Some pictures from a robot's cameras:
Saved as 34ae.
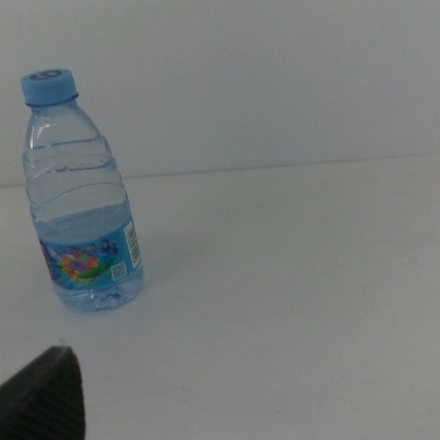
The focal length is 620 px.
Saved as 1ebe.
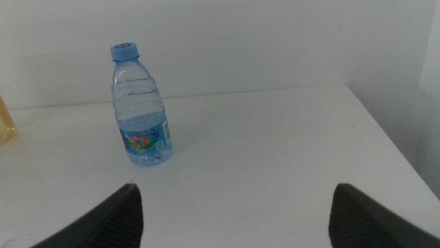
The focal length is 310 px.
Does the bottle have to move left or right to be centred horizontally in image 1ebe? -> Right.
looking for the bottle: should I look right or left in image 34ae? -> Left.
